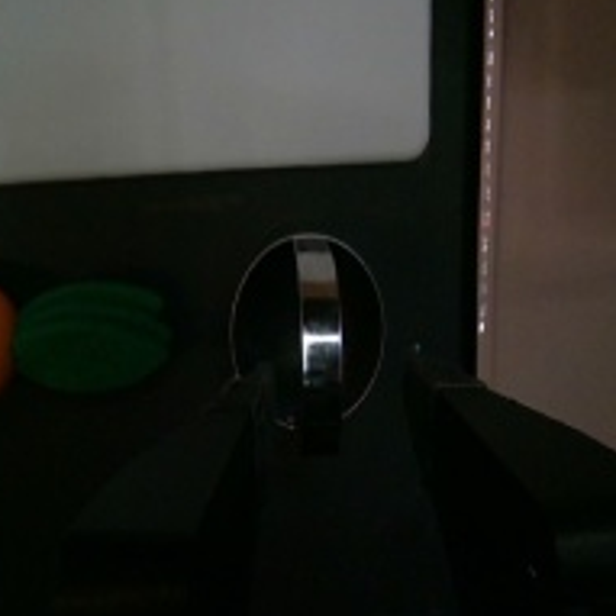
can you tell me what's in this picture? it's a dim view of a gripper's two dark jaws around a round metal item with a strap handle on a dark surface, with a ridged green object and a bit of something orange to the left, a pale flat panel above and a brownish surface on the right.
At what distance from the camera does the white sheet at pixel x=159, y=43 appear (cm)? around 18.6 centimeters
Pixel x=559, y=530 further away than pixel x=127, y=117? Return a boolean. false
Range to pixel x=491, y=414 (cm)? around 10.2 centimeters
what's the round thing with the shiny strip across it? it looks like a round metal cutter with a thin rim and a shiny strap handle over the top.
Based on this photo, what's the distance between the white sheet at pixel x=159, y=43 and pixel x=127, y=117 (cm)? around 2.4 centimeters
